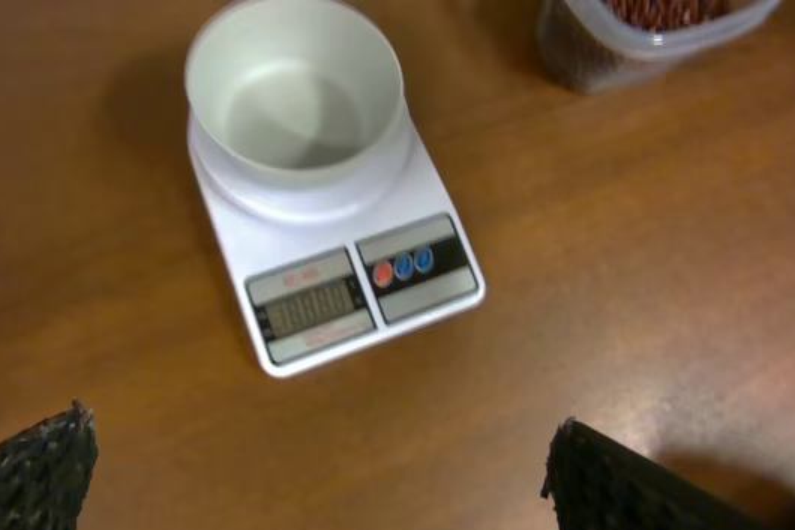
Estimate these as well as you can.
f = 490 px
Q1. Along the approach vector, what's the offset from the TCP to the scale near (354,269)? Round it. Don't use digits.
A1. Twenty-one centimetres

Q2. Looking at the image, is the scale situated on the gripper's left or right?
A2. Right

